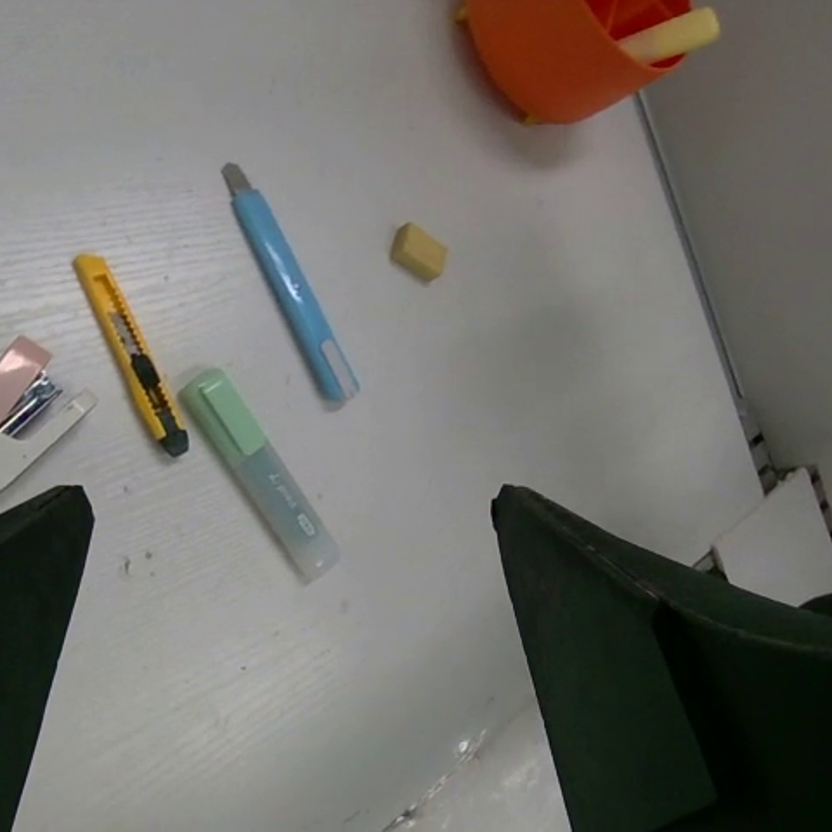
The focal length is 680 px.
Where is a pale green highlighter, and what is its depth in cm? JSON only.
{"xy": [212, 397], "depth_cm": 32.2}
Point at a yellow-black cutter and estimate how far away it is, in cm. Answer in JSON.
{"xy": [153, 399], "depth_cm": 31.7}
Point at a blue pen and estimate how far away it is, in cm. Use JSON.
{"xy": [281, 267], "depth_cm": 36.2}
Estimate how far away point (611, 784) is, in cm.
9.4
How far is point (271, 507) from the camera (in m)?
0.337
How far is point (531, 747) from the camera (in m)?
0.412
